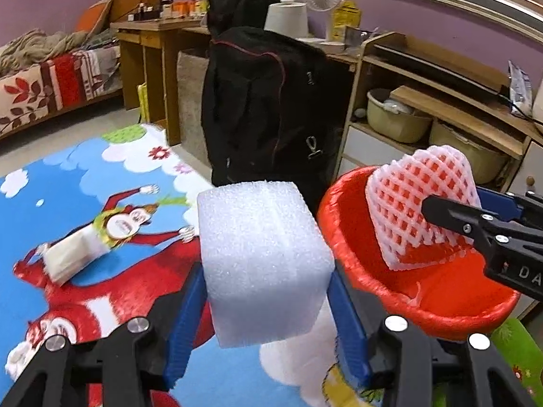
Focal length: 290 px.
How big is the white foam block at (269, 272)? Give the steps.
True size ≈ 7.8 cm
Edge pixels: (254, 182), (281, 339)
Size in the image = √((281 − 254)² + (339 − 182)²) = 159 px
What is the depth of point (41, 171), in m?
0.379
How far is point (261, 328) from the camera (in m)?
0.122
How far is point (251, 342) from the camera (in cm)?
12.8
